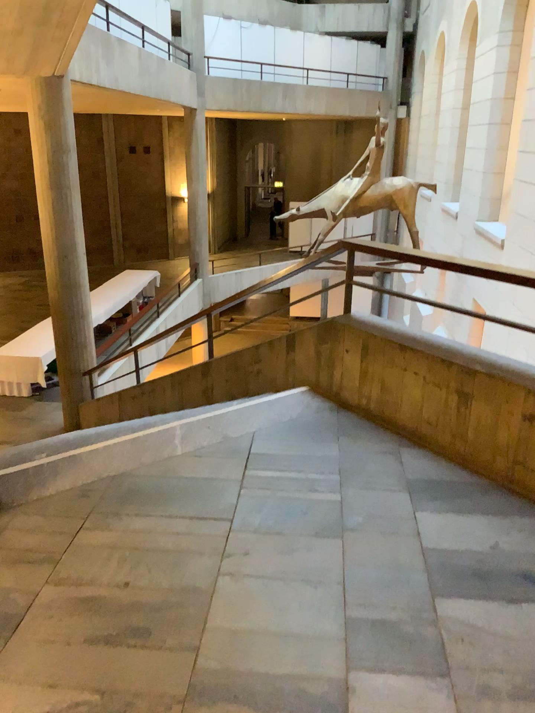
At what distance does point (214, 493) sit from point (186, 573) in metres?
0.53

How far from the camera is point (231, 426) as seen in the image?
10.7 ft

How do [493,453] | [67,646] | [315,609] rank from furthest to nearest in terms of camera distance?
[493,453]
[315,609]
[67,646]

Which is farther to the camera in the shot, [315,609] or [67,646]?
[315,609]

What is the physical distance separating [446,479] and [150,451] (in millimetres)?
1440

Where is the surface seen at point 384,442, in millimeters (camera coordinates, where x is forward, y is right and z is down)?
(3104, 617, 492)

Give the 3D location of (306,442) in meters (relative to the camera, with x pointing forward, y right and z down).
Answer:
(3.09, 0.21, 0.49)

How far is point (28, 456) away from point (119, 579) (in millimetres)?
972

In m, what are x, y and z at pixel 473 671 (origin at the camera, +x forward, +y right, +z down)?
(1.75, 0.61, 0.95)

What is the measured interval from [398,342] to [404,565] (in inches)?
52.4

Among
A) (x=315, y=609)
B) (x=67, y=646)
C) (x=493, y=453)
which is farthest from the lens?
(x=493, y=453)

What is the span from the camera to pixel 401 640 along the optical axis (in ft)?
6.09

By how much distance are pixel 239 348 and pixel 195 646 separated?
2993 mm

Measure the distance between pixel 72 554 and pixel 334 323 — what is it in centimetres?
201

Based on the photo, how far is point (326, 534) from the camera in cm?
235

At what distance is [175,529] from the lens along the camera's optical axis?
2.38 metres

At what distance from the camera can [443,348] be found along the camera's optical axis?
299 cm

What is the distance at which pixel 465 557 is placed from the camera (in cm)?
222

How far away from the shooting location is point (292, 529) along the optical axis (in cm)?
239

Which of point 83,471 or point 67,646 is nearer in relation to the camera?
point 67,646

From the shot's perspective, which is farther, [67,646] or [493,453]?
[493,453]

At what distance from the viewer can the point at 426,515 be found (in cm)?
247

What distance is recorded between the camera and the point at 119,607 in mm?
1992
